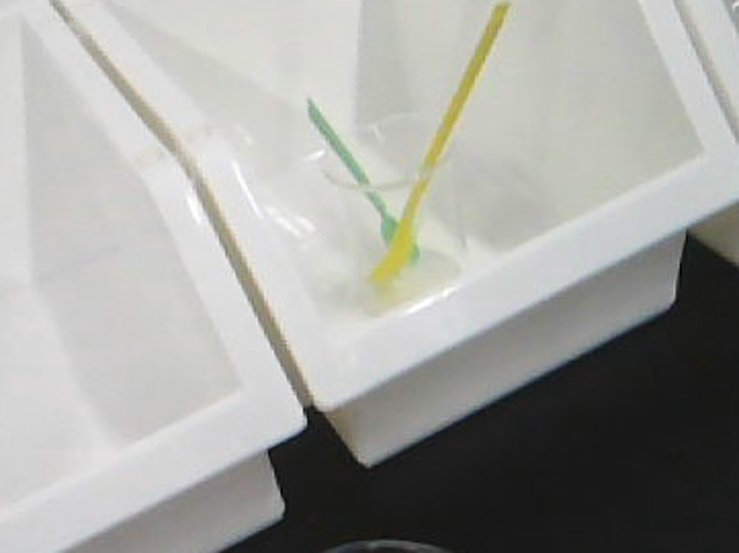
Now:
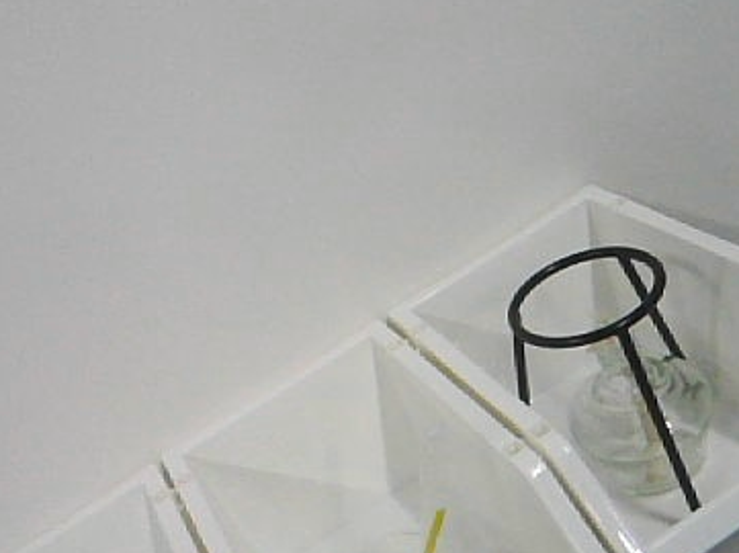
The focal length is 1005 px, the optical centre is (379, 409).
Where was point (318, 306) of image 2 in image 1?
out of view
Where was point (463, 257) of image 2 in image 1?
out of view
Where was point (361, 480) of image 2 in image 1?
[321, 101]
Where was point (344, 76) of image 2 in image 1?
out of view
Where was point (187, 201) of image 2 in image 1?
out of view
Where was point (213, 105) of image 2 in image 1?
out of view
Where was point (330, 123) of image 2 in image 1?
out of view
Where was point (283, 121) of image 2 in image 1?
out of view
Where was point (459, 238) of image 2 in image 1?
out of view
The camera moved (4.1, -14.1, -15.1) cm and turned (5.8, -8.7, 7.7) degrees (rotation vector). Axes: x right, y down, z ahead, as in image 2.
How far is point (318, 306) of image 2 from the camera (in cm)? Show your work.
In image 1: out of view, so can't triangulate
Estimated depth ≈ 59.7 cm
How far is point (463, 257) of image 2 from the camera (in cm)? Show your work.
In image 1: out of view, so can't triangulate
Estimated depth ≈ 62.7 cm
